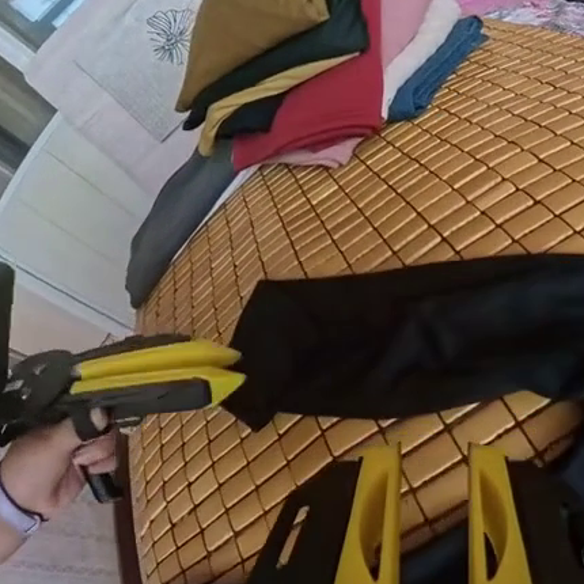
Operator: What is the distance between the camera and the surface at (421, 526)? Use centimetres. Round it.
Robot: Close to 20 cm.
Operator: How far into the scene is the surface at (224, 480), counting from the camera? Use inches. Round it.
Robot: About 13 in from the camera.
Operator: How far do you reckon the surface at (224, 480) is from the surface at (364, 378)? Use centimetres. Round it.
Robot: Around 17 cm.
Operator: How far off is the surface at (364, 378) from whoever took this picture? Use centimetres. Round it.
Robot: I'd estimate 29 cm.
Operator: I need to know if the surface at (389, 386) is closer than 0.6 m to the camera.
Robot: yep
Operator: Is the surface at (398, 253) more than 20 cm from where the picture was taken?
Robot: yep
